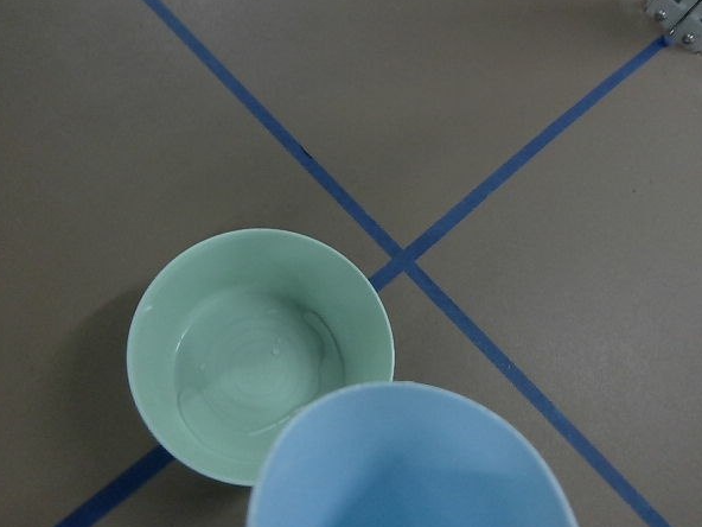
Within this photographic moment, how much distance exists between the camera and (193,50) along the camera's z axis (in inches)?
14.61

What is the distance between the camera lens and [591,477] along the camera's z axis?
0.307 m

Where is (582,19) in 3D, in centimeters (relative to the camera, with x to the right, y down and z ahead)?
(20.6, -21.7, 48.5)

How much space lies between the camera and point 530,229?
37.1 centimetres

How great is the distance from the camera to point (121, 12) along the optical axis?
0.372 metres

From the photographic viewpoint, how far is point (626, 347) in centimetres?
34.8

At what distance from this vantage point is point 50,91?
33.3 centimetres

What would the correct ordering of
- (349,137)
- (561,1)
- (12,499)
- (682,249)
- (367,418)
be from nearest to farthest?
(367,418)
(12,499)
(349,137)
(682,249)
(561,1)

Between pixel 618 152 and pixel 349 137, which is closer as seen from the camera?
pixel 349 137

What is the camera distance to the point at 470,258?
0.350 m

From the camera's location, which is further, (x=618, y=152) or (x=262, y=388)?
(x=618, y=152)

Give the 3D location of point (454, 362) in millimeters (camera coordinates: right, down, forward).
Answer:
(60, 57, 318)

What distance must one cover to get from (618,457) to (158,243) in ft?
0.947

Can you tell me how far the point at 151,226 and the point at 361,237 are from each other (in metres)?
0.123

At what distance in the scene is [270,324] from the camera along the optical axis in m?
0.298

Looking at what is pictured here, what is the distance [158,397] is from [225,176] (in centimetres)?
14.2

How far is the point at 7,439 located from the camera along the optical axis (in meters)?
0.251

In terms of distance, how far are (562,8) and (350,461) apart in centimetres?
47.1

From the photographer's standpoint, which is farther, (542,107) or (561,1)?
(561,1)

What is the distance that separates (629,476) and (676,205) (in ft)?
0.691

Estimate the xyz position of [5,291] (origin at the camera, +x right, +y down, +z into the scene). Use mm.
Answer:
(-176, 14, 277)

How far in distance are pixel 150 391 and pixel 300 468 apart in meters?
0.125

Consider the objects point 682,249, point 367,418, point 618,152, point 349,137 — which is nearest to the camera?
point 367,418
